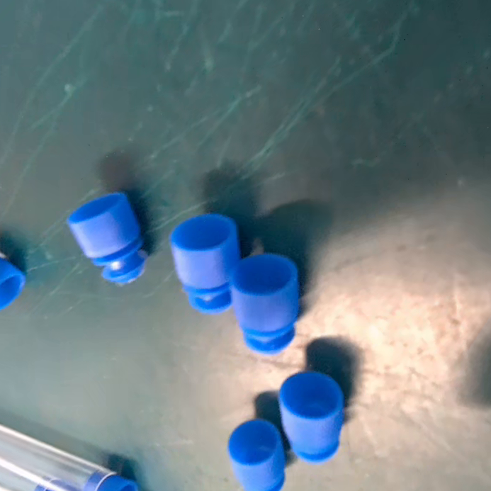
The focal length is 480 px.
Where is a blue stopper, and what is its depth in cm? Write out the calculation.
Position in the image: (105, 229)
Endpoints: (85, 254), (140, 226)
Apparent size = sqrt((140 - 85)**2 + (254 - 226)**2) = 62 px
Physical size ~ 1.5 cm
Distance from the camera = focal length * physical size / apparent size = 480 * 1.5 / 62 = 11.6 cm
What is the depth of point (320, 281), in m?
0.112
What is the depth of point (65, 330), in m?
0.173
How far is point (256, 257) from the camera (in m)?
0.112
